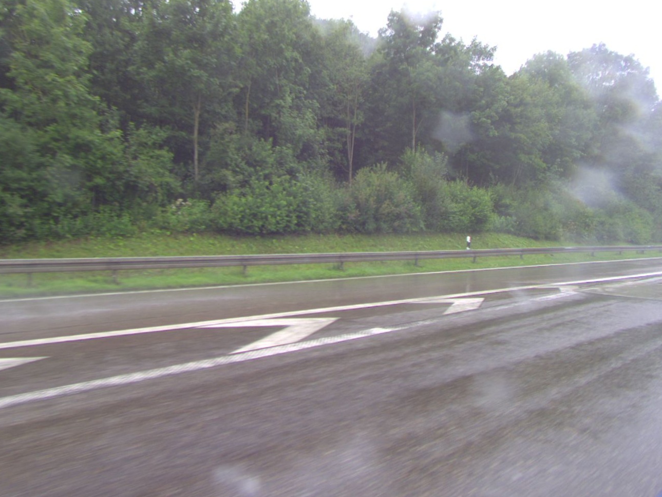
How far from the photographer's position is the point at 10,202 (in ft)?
49.1

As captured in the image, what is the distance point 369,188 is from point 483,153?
2042cm

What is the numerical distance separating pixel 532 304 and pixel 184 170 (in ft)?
55.2

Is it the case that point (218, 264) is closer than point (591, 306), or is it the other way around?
point (591, 306)

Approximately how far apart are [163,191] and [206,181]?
184cm

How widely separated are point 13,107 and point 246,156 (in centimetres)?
958

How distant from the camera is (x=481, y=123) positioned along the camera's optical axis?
40144mm

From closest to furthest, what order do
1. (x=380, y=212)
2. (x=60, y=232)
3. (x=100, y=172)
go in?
(x=60, y=232), (x=100, y=172), (x=380, y=212)

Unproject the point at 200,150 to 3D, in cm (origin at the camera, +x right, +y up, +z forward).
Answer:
(-596, 431, 2266)

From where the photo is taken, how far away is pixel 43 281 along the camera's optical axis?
11816 mm

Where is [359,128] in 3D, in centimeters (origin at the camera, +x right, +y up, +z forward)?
(216, 914, 4060)

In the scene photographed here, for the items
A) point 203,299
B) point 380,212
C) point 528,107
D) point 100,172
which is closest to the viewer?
point 203,299

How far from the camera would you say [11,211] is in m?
14.5

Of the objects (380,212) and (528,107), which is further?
(528,107)

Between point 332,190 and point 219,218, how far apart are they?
22.7 feet

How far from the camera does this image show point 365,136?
40143mm

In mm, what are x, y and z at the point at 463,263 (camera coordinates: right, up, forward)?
(5530, -591, 22369)

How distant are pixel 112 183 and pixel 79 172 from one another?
4.09 feet

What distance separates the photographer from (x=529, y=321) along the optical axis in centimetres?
895

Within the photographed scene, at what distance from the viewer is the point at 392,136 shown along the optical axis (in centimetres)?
4656

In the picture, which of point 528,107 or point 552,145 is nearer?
point 528,107

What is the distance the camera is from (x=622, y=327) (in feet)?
28.0

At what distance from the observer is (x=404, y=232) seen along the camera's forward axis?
90.0ft
